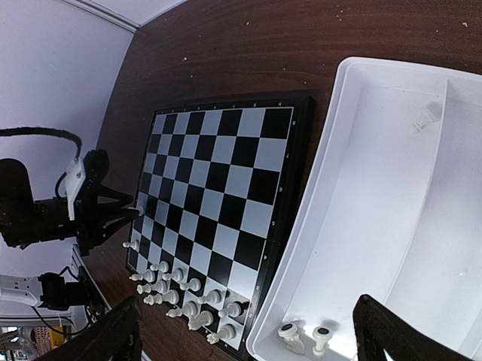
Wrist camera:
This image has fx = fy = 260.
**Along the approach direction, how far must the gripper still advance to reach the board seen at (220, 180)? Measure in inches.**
7.6 in along the approach axis.

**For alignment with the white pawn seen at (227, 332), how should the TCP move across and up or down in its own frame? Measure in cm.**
To line the gripper up with the white pawn seen at (227, 332) in its own frame, it should move 2.1 cm left and 15.3 cm down.

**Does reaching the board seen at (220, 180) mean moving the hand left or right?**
Left.

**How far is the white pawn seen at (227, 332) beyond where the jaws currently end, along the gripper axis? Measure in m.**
Estimated 0.086 m.

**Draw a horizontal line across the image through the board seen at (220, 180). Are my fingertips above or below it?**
The fingertips appear below the board seen at (220, 180) in the image.

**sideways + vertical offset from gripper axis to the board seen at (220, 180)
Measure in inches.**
In the tool frame, pointing the fingers straight at the board seen at (220, 180) calls for a shift of 1.2 in left and 1.1 in down.

